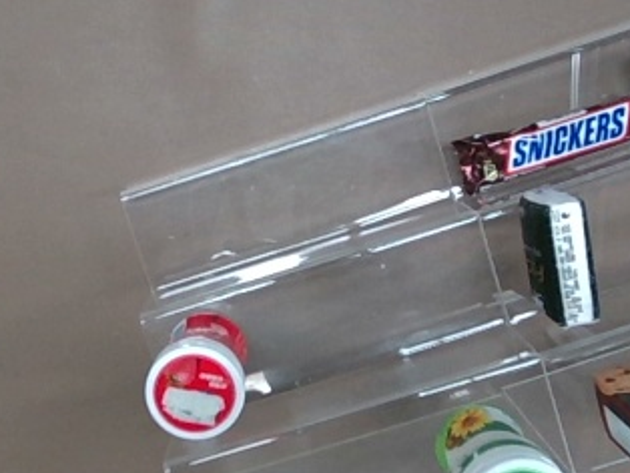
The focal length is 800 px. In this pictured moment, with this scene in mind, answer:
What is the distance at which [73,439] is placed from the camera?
605mm

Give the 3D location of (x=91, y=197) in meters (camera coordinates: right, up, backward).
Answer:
(-0.165, 0.029, -0.581)

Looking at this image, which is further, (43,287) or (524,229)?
(43,287)

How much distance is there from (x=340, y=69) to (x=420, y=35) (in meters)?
0.062

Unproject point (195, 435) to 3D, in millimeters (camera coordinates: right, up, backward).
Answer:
(-66, -111, -442)

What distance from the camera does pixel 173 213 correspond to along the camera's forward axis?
58.2cm

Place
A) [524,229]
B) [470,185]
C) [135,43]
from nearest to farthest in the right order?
[524,229]
[470,185]
[135,43]

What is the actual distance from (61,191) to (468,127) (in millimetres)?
302

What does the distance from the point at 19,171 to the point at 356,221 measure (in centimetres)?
25.1

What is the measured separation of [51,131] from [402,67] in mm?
260

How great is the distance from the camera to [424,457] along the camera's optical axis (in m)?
0.496

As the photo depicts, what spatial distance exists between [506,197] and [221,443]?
0.253 m

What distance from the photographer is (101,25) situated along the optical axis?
0.565 meters

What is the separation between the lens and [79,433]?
1.985ft

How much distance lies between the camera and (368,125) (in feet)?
1.887

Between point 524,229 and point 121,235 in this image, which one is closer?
point 524,229

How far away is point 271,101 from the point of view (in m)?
0.573

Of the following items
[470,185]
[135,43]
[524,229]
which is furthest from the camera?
[135,43]

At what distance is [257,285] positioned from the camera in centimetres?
58.2

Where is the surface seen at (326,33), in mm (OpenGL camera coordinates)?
(8, 147, -570)

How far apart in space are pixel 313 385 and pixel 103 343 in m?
0.162

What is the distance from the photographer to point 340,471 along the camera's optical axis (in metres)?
0.516
